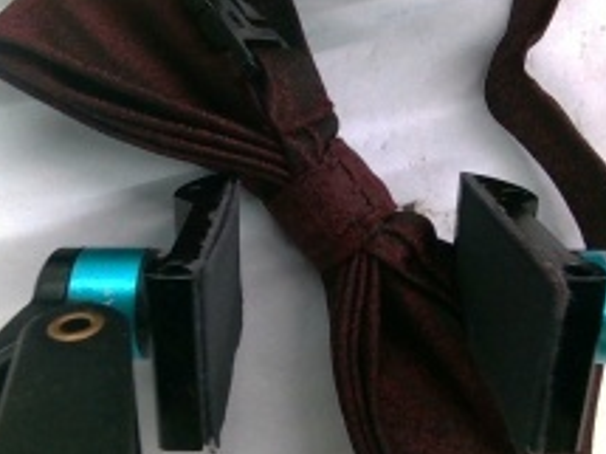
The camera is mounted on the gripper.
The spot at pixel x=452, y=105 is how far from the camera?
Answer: ~12.3 cm
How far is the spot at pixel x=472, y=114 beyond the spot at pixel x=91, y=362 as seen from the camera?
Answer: ~6.2 cm
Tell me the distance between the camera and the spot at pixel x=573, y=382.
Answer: ~7.1 cm
